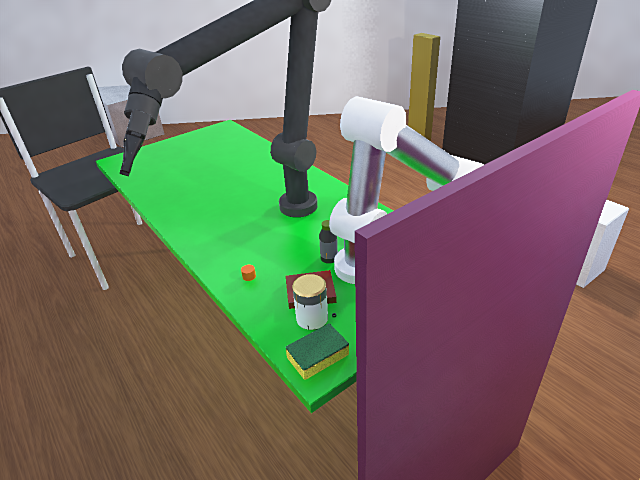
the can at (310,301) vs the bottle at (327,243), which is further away The bottle.
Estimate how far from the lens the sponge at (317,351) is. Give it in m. 0.958 meters.
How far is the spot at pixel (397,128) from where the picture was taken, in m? 1.009 meters.
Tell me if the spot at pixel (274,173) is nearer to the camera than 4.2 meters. Yes.
